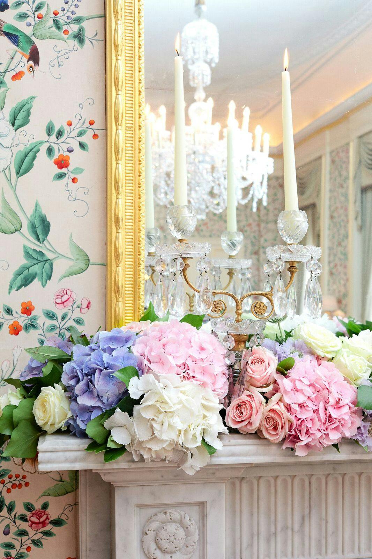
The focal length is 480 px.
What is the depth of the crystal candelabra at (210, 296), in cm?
76.0
